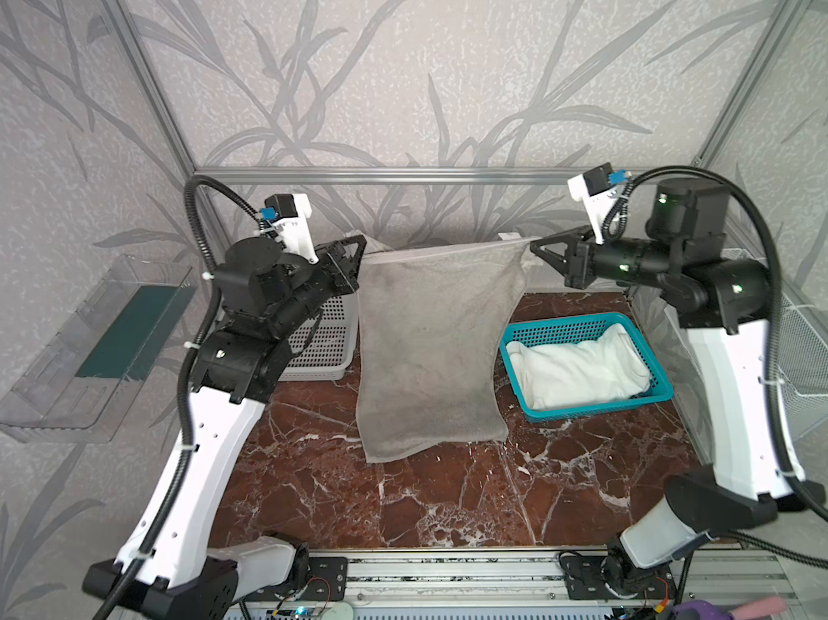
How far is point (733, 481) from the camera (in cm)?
42.4
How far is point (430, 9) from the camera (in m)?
0.741
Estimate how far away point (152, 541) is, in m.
0.372
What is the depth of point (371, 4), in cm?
73.6
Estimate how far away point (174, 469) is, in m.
0.394
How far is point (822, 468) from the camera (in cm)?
69.3
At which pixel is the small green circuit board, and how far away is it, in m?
(300, 612), 0.726 m
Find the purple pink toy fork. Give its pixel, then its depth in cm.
(715, 619), 71.2 cm
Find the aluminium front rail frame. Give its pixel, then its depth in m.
(404, 602), 0.741 m
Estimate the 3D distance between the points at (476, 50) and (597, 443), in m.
0.884
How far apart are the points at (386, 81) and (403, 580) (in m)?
0.999
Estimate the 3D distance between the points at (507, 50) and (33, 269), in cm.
89.6
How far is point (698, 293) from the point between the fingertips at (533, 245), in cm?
24.3
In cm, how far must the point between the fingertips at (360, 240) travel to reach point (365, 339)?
24.9
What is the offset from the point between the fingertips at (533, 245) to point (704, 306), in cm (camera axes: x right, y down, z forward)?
12.4, 10.2, -19.1
